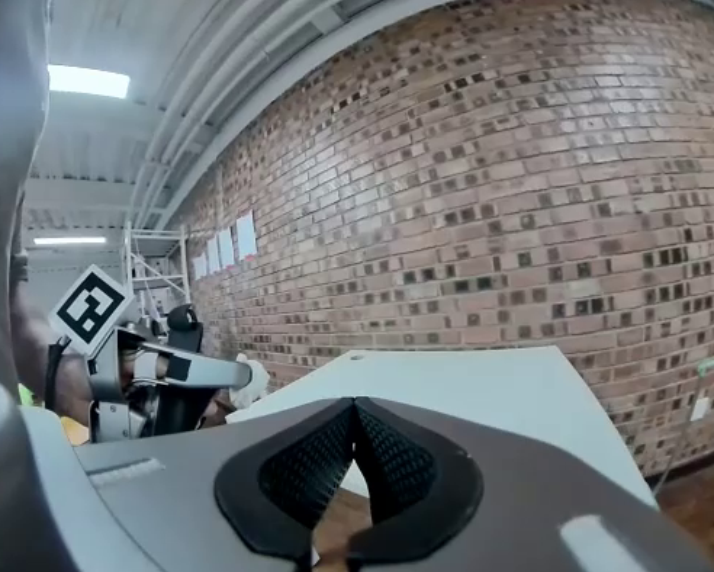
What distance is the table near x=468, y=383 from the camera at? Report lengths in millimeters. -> 484 millimeters.
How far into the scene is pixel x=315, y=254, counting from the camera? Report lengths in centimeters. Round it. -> 105 centimeters.
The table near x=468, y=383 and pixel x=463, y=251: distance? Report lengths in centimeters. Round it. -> 44 centimeters.
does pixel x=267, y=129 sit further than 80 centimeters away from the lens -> Yes.
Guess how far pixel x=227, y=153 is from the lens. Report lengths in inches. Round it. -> 60 inches.
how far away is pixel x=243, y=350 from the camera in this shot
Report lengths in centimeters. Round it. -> 151 centimeters.
